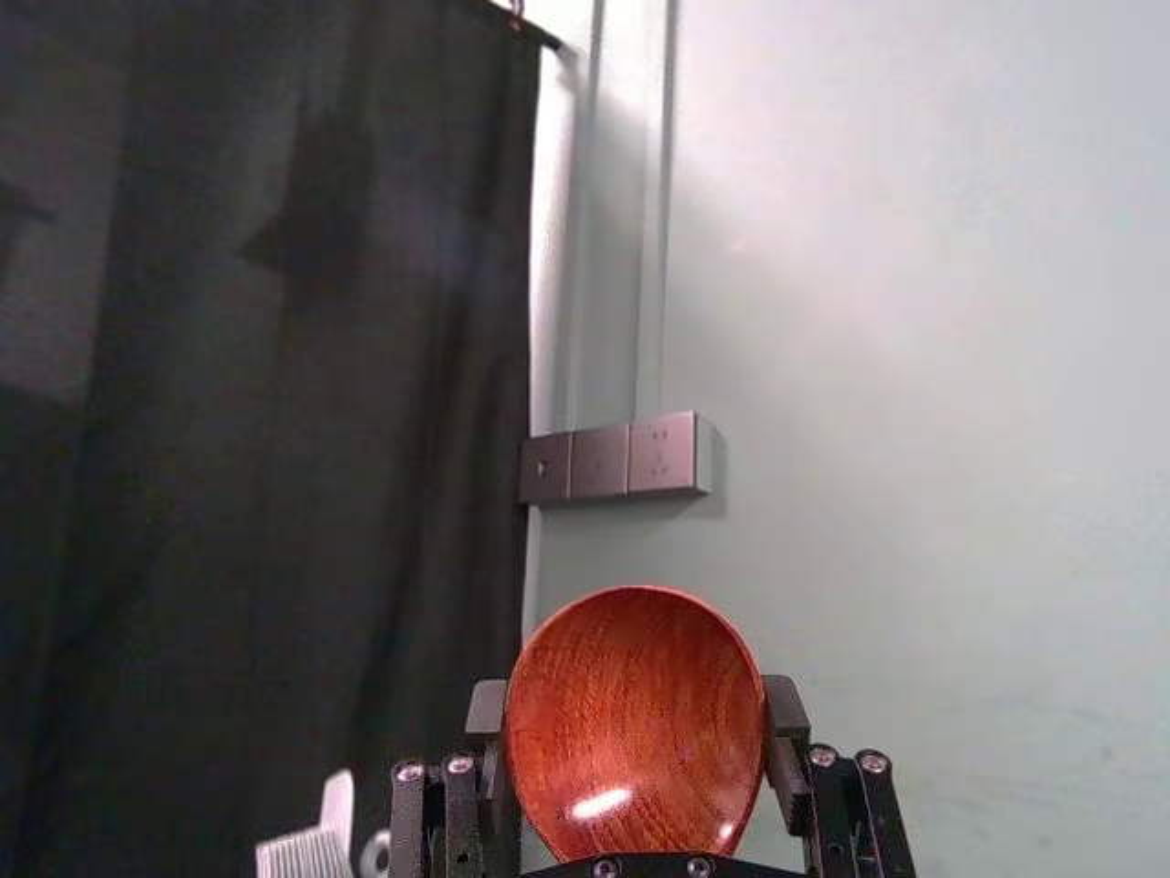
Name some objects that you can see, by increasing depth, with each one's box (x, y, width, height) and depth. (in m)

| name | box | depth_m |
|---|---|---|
| black curtain | [0, 0, 539, 876] | 0.792 |
| grey wall socket | [519, 412, 196, 95] | 0.807 |

